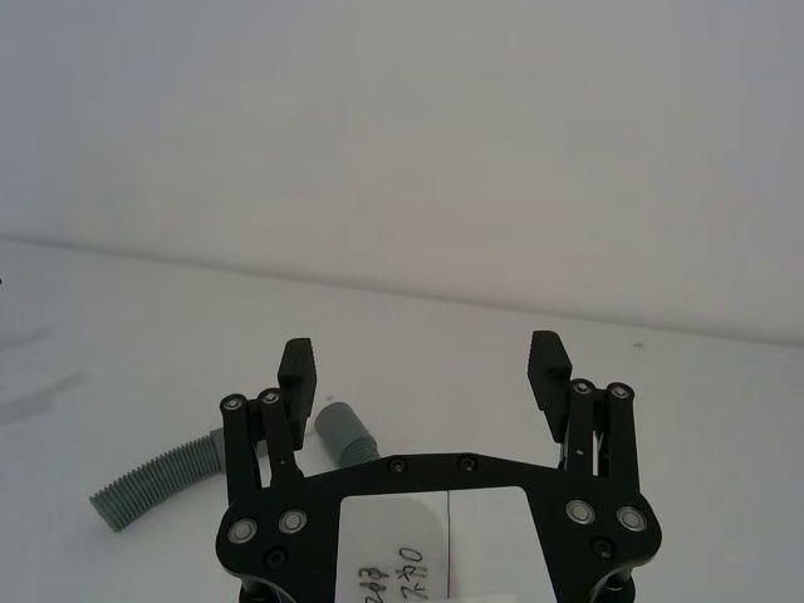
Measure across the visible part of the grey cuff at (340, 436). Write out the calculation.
Actual size ≈ 2.9 cm
Edges: (322, 446), (363, 426)
Apparent size = √((363 - 322)² + (446 - 426)²) = 46 px
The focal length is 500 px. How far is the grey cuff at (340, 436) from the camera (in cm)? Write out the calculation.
Depth = focal length · actual size / apparent size = 500 · 2.9 / 46 = 31.5 cm
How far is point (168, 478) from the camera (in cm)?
28.0
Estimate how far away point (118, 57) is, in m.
0.419
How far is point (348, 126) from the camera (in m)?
0.412
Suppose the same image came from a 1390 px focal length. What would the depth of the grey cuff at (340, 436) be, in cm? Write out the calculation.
Depth = focal length · actual size / apparent size = 1390 · 2.9 / 46 = 87.6 cm
